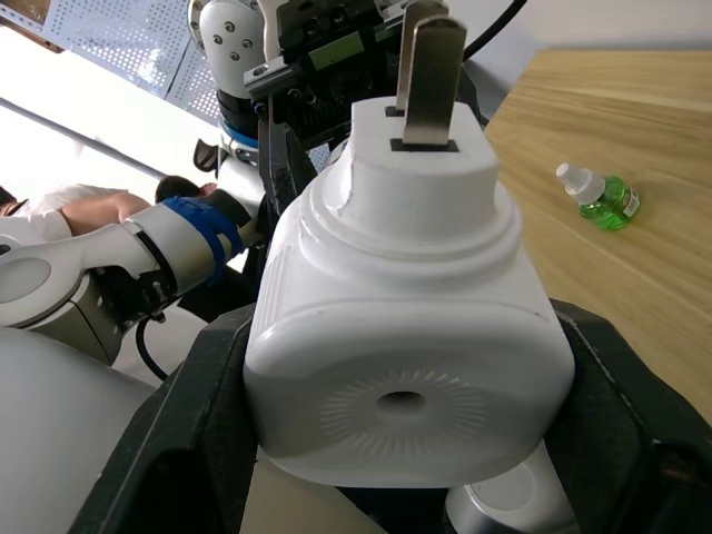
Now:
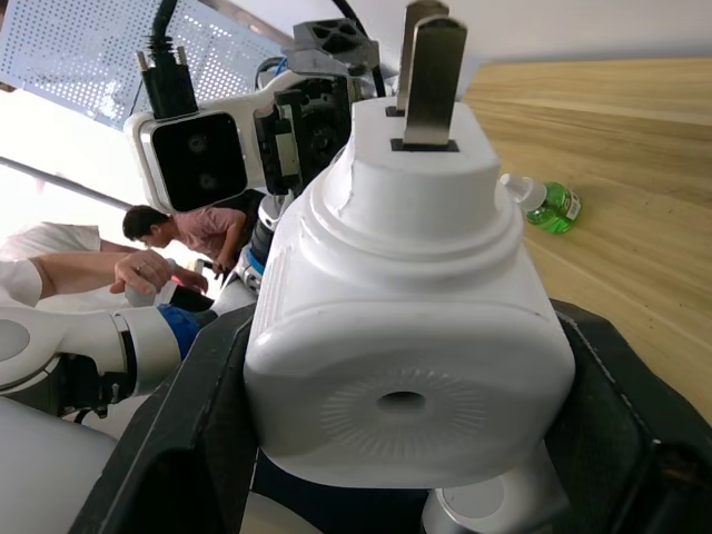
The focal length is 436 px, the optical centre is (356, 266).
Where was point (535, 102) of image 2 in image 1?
[595, 92]
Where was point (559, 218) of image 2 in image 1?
[614, 214]
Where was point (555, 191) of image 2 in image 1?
[614, 186]
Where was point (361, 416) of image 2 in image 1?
on the gripper
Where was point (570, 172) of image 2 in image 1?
[629, 168]
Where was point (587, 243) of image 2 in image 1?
[644, 241]
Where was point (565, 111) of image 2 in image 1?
[629, 103]
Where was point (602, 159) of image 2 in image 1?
[667, 155]
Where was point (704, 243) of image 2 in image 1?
out of view
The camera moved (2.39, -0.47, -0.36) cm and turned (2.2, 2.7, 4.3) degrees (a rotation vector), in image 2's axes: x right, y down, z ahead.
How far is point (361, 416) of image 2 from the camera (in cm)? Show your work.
In image 1: it moves with the camera, so can't triangulate
Depth ≈ 7.6 cm
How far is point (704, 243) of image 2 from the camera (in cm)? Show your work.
In image 1: out of view, so can't triangulate
Depth ≈ 33.3 cm
